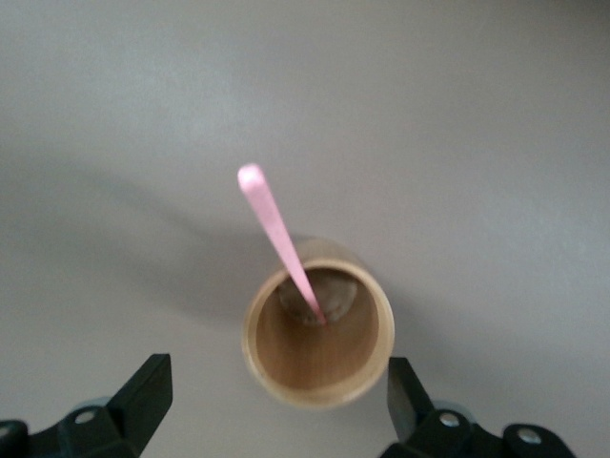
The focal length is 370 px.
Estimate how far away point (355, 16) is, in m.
0.30
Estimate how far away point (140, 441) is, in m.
0.12
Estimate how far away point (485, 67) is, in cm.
30.3
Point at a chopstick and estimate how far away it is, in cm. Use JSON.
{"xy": [276, 234], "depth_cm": 13.6}
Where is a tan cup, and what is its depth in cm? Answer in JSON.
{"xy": [319, 329], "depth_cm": 30.2}
